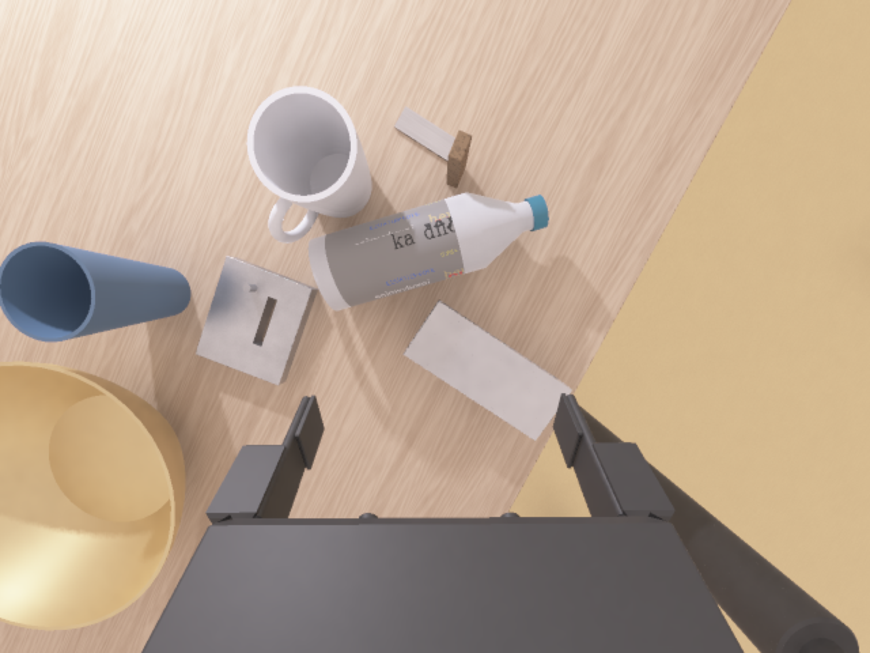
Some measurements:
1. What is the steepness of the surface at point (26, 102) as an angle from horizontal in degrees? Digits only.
0
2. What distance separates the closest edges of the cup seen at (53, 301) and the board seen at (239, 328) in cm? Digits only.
3.1
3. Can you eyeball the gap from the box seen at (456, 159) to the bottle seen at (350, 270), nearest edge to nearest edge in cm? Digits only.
1.5
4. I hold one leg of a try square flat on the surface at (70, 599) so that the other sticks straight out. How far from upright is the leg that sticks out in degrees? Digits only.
62
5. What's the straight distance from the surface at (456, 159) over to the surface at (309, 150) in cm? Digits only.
14.6
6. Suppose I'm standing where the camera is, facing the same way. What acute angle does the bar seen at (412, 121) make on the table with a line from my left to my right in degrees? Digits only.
32
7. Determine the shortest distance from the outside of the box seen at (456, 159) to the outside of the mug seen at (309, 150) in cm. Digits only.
6.8
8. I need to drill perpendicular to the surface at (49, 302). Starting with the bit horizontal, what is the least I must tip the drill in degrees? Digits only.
6
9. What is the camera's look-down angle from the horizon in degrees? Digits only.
84
